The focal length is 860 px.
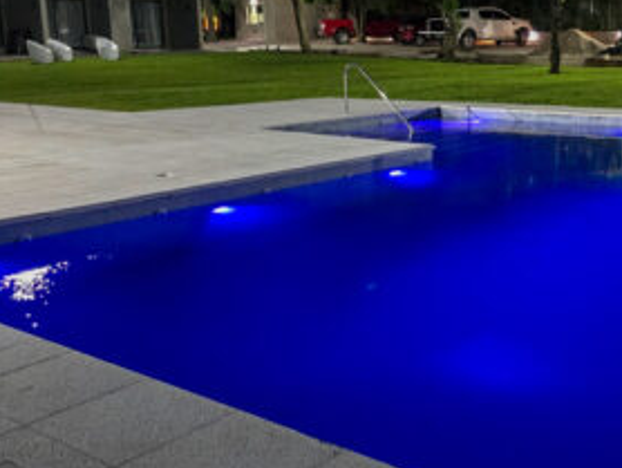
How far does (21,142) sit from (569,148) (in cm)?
709

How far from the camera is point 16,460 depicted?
126 inches

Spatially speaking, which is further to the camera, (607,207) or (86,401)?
(607,207)

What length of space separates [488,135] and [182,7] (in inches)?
1237

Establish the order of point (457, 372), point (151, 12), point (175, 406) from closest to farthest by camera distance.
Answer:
point (175, 406)
point (457, 372)
point (151, 12)

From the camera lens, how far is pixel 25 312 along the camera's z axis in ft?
20.0

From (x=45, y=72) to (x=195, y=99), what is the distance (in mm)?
10402

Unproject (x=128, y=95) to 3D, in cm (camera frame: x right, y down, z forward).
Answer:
(-353, -277, 1769)

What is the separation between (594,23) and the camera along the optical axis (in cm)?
3975

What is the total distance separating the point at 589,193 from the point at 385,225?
2514 millimetres

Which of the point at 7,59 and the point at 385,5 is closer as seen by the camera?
the point at 7,59

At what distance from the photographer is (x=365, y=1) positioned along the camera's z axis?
4457cm

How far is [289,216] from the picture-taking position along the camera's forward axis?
827 centimetres

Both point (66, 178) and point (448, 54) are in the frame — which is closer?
point (66, 178)

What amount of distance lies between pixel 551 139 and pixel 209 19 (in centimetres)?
4695

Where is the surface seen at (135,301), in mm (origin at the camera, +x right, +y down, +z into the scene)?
(-1202, 462, 6343)

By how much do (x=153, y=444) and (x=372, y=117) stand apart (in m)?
10.1

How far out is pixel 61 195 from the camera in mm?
7807

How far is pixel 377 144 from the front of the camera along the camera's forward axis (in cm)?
1027

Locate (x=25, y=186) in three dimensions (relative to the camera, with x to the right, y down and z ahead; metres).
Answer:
(-2.52, -0.44, 8.23)

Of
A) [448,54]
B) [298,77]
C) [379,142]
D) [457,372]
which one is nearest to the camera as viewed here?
[457,372]

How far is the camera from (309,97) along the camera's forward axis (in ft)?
53.9

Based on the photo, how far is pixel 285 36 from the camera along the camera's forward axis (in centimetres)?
5238
